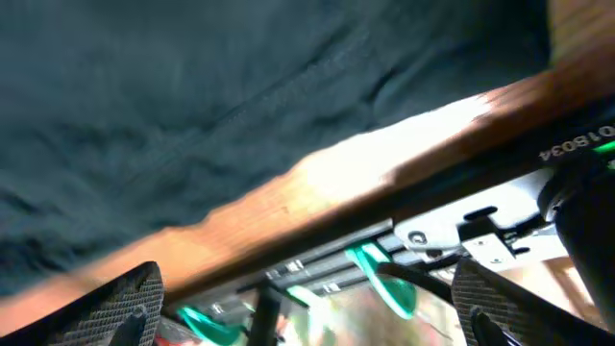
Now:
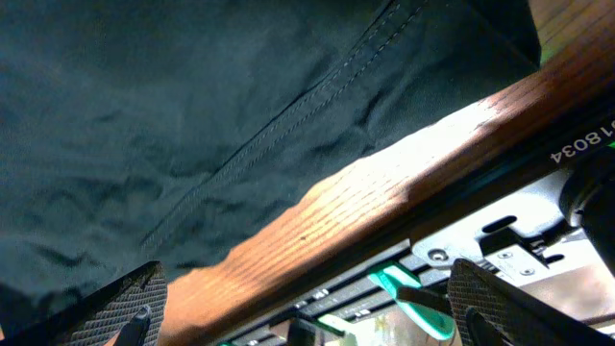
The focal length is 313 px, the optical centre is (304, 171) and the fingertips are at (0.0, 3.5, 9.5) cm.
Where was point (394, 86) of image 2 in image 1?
[409, 65]
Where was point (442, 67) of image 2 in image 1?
[458, 54]
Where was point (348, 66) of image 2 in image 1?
[366, 40]
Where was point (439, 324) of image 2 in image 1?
[404, 303]
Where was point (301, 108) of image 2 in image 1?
[312, 74]
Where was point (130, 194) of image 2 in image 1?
[110, 142]
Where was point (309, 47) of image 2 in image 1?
[332, 11]
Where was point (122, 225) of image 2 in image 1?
[99, 176]
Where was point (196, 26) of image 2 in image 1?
out of view
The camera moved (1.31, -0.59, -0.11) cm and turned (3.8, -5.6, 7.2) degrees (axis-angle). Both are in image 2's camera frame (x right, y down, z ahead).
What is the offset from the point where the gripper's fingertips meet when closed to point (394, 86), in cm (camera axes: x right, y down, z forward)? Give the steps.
Same point in image 1: (409, 65)
Lens distortion: small
With the camera's turn undone = (409, 65) rotated by (-3.8, 5.6, -7.2) degrees = (428, 70)
Shift in x = 428 − 394 = 34 px
Pixels from centre = 428 − 304 = 124 px
Depth = (focal length × move right − pixels from centre × move ahead) / shift = (313 × 1.31 − 124 × (-0.11)) / 34 = (410.03 − (-13.64)) / 34 = 423.67 / 34 = 12.5 cm
Right of the camera = (x − centre x) × depth / focal length = (394 − 304) × 12.5 / 313 = 3.6 cm
Down from the camera = (y − centre y) × depth / focal length = (86 − 171) × 12.5 / 313 = -3.4 cm
From the fingertips = (right, down, depth) − fingertips = (3.6, -3.4, 12.5) − (0.0, 3.5, 9.5) = (3.6, -6.9, 3.0) cm
Would the fingertips close on that exact spot? no
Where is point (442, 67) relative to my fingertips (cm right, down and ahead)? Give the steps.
Same point in image 1: (458, 54)
Lens distortion: small
With the camera's turn undone = (458, 54) rotated by (-3.8, 5.6, -7.2) degrees = (478, 51)
Shift in x = 478 − 442 = 36 px
Pixels from centre = 478 − 304 = 174 px
Depth = (focal length × move right − pixels from centre × move ahead) / shift = (313 × 1.31 − 174 × (-0.11)) / 36 = (410.03 − (-19.14)) / 36 = 429.17 / 36 = 11.9 cm
Right of the camera = (x − centre x) × depth / focal length = (442 − 304) × 11.9 / 313 = 5.2 cm
Down from the camera = (y − centre y) × depth / focal length = (67 − 171) × 11.9 / 313 = -4.0 cm
From the fingertips = (right, down, depth) − fingertips = (5.2, -4.0, 11.9) − (0.0, 3.5, 9.5) = (5.2, -7.5, 2.4) cm
Would the fingertips close on that exact spot? no
